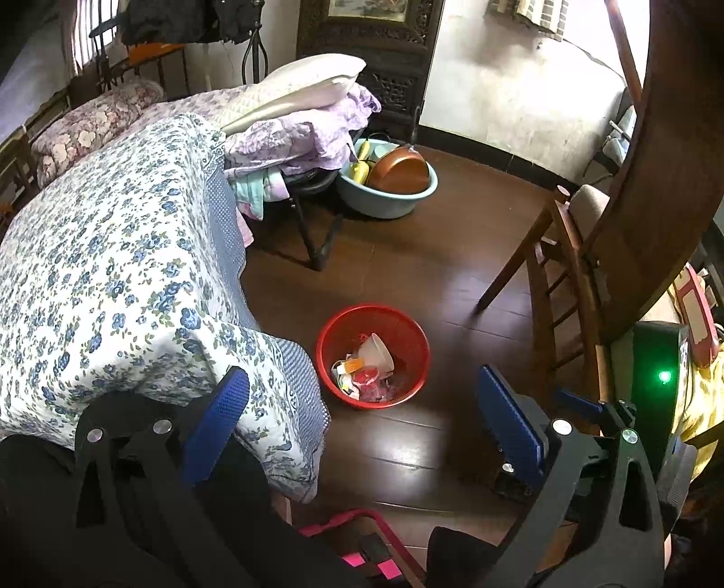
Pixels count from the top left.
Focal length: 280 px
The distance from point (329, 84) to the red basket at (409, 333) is 0.536 meters.
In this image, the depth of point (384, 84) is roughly 0.953 meters.
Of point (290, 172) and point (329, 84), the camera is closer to point (329, 84).
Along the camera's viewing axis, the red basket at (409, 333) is 0.550 meters out.
